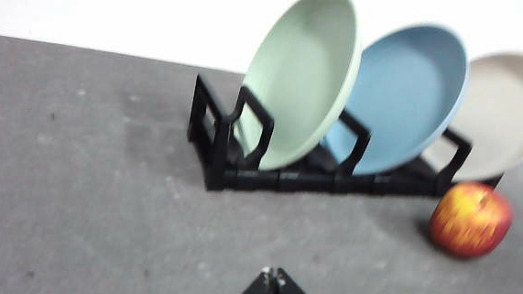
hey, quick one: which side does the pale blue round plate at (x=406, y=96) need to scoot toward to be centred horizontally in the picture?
left

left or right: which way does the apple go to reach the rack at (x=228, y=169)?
left

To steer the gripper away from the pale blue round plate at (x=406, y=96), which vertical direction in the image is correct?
down

